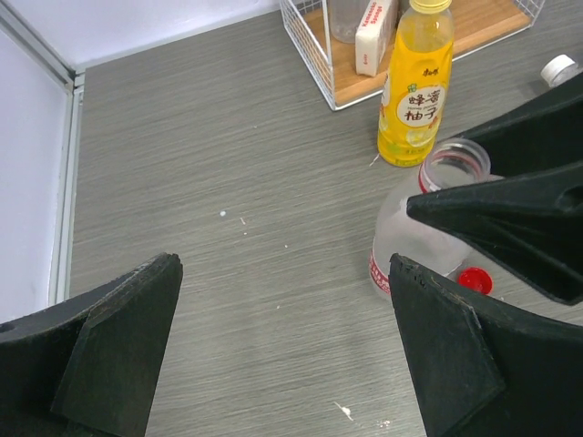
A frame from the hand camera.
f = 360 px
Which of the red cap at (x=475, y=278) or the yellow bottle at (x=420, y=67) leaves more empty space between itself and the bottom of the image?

the yellow bottle

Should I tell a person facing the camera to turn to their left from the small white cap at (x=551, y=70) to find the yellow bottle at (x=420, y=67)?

no

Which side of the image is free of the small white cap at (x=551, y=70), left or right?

left

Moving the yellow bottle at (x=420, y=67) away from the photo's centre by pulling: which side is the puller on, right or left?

right

